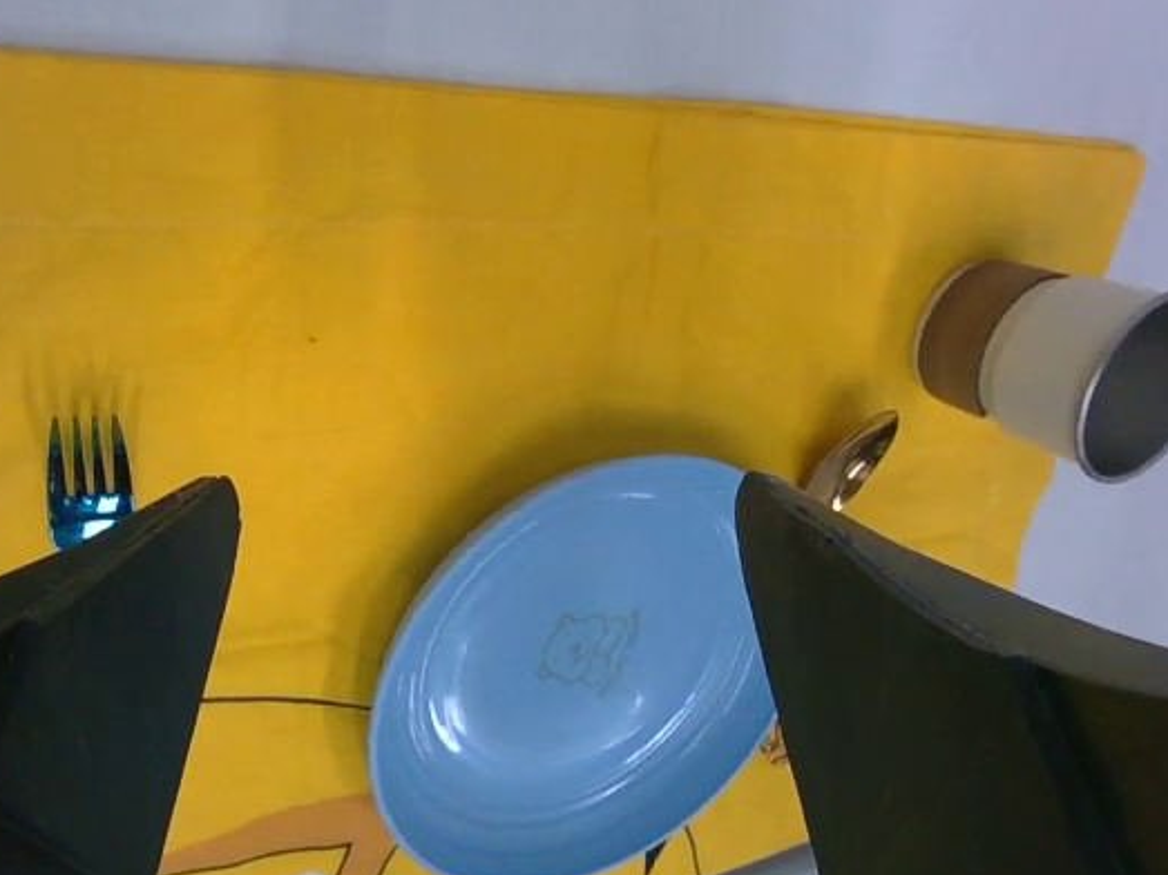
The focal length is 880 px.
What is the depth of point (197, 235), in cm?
24.8
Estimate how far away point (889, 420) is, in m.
0.362
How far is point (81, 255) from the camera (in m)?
0.238
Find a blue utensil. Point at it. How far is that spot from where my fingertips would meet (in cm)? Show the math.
Where the fingertips would meet: pixel (483, 500), depth ≈ 14.9 cm
Blue utensil: pixel (88, 507), depth ≈ 26.0 cm
Ahead = object depth − fingertip depth = 26.0 − 14.9 = 11.1 cm
Right of the fingertips ≈ -11.8 cm
Down from the fingertips ≈ 1.7 cm
Total distance = √(ahead² + right² + down²) = √(11.1² + (-11.8)² + 1.7²) = 16.3 cm
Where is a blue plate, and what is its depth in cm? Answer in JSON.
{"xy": [572, 688], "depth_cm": 36.7}
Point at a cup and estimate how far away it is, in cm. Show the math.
Pixel: (1070, 358)
Opposite edges: (1038, 443), (1067, 275)
Size in the image = √((1067 − 1038)² + (443 − 275)²) = 170 px
Actual size ≈ 6.7 cm
Distance from the camera = focal length × actual size ÷ size in the image = 880 × 6.7 ÷ 170 = 34.7 cm
